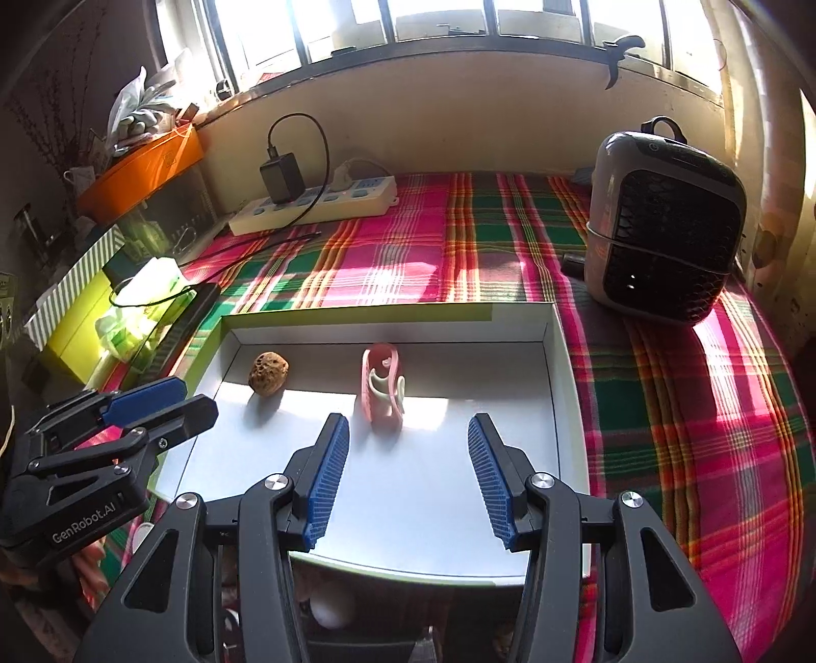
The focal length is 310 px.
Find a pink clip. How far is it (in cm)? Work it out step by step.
Location: (383, 383)
Opposite edges: (381, 421), (383, 343)
Apparent size = sqrt((383 - 381)^2 + (421 - 343)^2) = 78 px
Actual size: about 4.7 cm
Depth = focal length * actual size / apparent size = 310 * 4.7 / 78 = 18.7 cm
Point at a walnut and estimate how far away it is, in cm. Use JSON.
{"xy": [270, 369], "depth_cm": 18.9}
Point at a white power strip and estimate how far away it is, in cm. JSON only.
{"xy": [370, 196], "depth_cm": 34.2}
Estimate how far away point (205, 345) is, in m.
0.20
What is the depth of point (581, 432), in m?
0.12
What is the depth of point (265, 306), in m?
0.27
